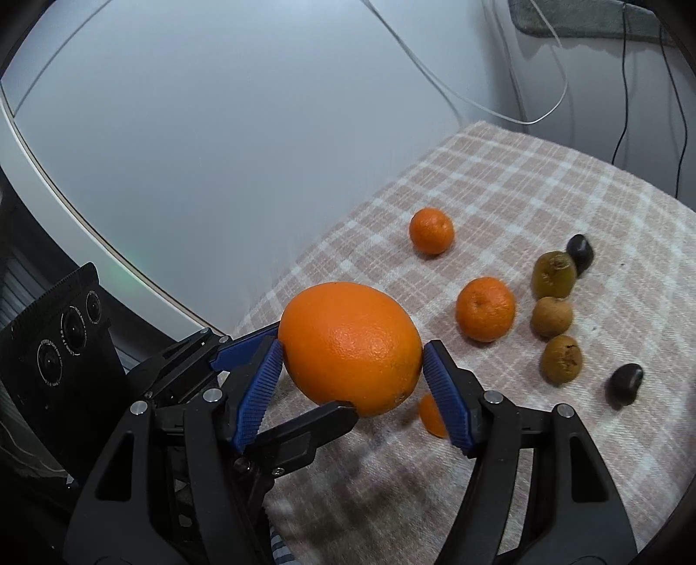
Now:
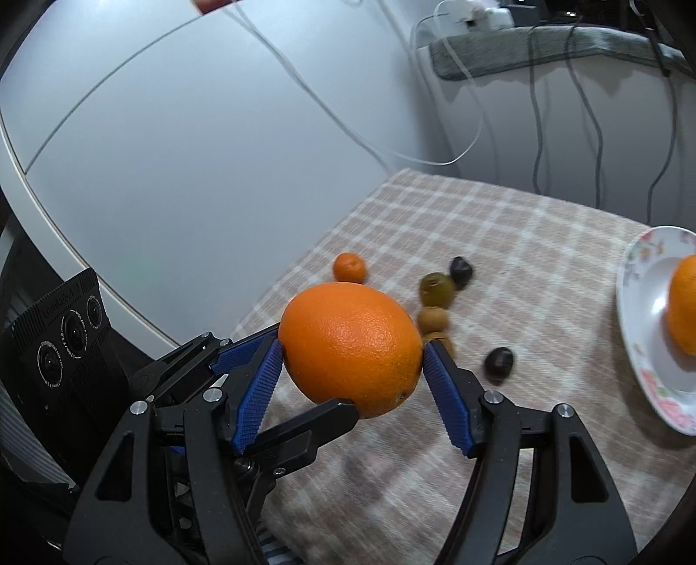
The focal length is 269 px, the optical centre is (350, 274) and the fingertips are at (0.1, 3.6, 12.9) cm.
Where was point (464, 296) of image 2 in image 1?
[581, 287]
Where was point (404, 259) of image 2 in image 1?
[501, 226]
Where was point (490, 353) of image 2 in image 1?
[617, 369]
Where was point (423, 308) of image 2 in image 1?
[540, 297]
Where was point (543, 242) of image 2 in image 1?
[654, 235]
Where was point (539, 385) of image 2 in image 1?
[653, 412]
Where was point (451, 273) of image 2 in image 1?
[571, 254]
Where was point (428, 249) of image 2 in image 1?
[531, 218]
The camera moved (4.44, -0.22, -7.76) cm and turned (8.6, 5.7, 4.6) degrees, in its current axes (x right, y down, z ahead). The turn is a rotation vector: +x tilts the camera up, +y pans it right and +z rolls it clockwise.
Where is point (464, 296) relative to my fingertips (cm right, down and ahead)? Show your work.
Same point in image 1: (581, 287)
Lens distortion: too large to triangulate
Depth ≈ 22.1 cm
Right of the camera ≈ 10.1 cm
Down from the camera ≈ 1.9 cm
From the fingertips = (right, down, depth) - fingertips = (10.1, 1.9, 22.1) - (0.1, 3.6, 12.9) = (10.0, -1.7, 9.2) cm
Would the fingertips close on that exact spot? no
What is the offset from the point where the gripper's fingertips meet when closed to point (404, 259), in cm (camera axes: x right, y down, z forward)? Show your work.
Same point in image 1: (501, 226)
Lens distortion: too large to triangulate
Depth ≈ 28.8 cm
Right of the camera = (x - centre x) · depth / focal length = (404 - 350) · 28.8 / 269 = 5.8 cm
Down from the camera = (y - centre y) · depth / focal length = (259 - 274) · 28.8 / 269 = -1.6 cm
From the fingertips = (right, down, depth) - fingertips = (5.8, -1.6, 28.8) - (0.1, 3.6, 12.9) = (5.7, -5.2, 15.9) cm
Would the fingertips close on that exact spot? no
